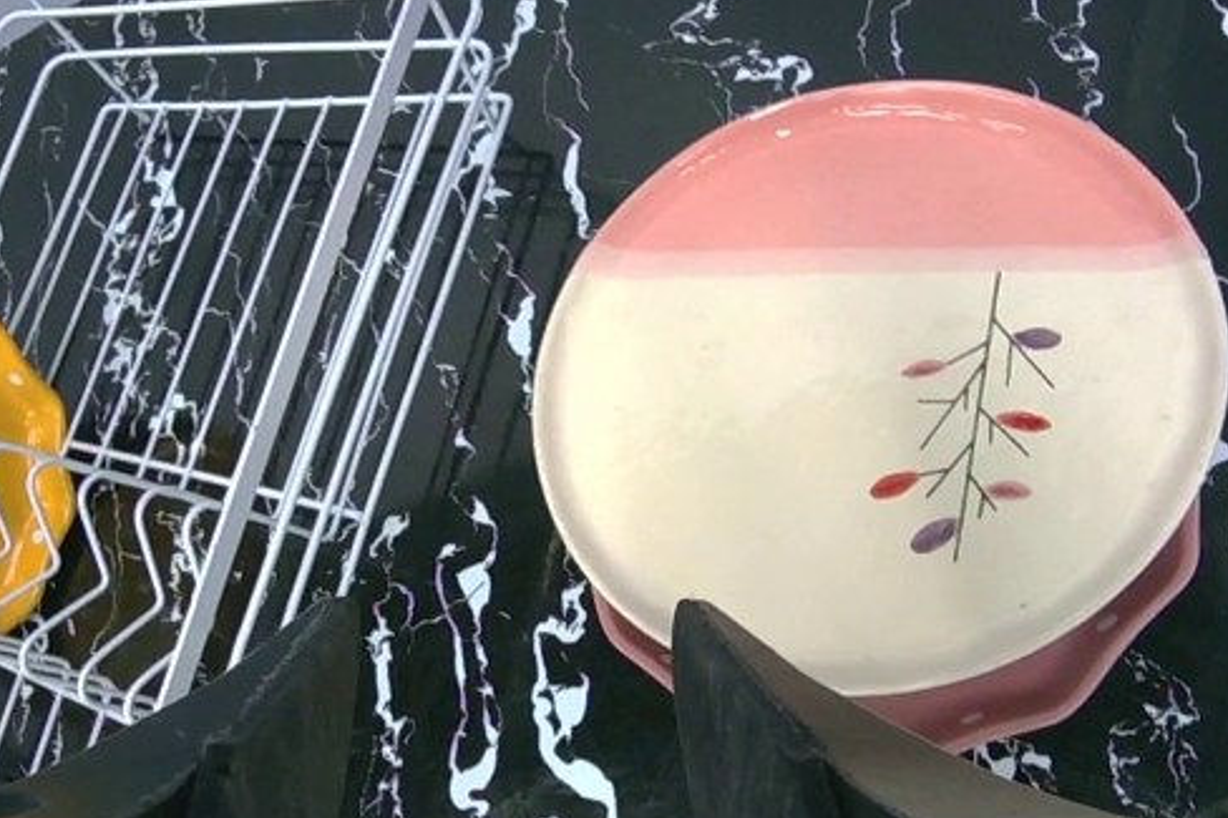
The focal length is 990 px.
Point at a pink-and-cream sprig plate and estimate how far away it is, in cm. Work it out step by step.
Location: (892, 383)
Opposite edges: (550, 320), (1204, 474)
Size in the image = √((1204 - 550)² + (474 - 320)²) = 672 px
Physical size ≈ 20.8 cm
Distance = focal length · physical size / size in the image = 990 · 20.8 / 672 = 30.6 cm
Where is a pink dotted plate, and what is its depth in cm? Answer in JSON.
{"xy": [1068, 680], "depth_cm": 27.4}
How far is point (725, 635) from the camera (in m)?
0.125
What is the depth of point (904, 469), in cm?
29.9
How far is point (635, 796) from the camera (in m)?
0.343
